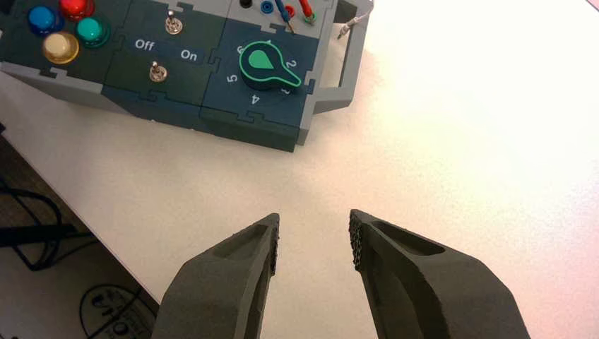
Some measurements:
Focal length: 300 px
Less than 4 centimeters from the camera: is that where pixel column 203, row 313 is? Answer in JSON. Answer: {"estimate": false}
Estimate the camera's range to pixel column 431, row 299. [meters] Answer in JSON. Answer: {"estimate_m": 0.072}
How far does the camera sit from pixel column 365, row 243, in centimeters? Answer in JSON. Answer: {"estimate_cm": 11.7}
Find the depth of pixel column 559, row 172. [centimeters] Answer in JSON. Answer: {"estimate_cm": 39.9}
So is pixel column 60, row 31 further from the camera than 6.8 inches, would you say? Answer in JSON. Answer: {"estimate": true}
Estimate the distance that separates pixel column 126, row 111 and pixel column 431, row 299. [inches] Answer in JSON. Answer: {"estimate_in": 14.4}
